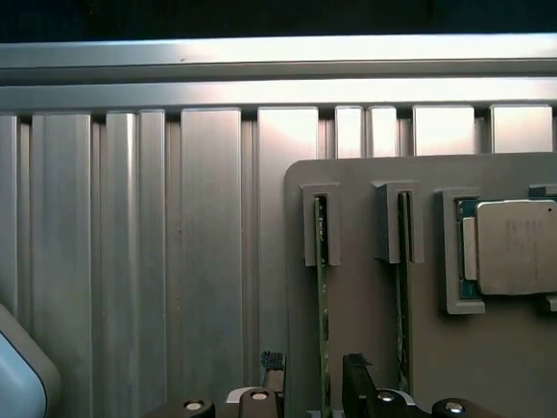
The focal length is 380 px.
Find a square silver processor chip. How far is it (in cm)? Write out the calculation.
Location: (519, 231)
Edge pixels: (517, 200), (520, 294)
Span in pixels = √((520 − 517)² + (294 − 200)²) = 94 px
Real span ≈ 4.3 cm
Depth = focal length × real span ÷ span in pixels = 380 × 4.3 ÷ 94 = 17.4 cm
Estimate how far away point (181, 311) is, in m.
0.197
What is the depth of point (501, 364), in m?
0.183
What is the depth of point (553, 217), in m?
0.170
